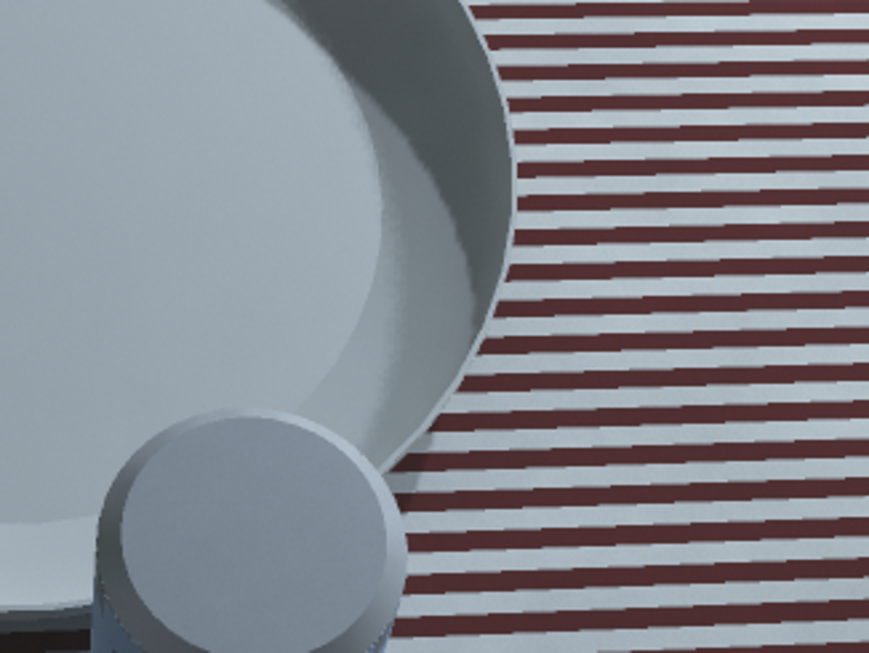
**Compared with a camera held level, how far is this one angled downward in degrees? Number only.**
58

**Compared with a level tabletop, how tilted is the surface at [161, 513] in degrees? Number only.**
0

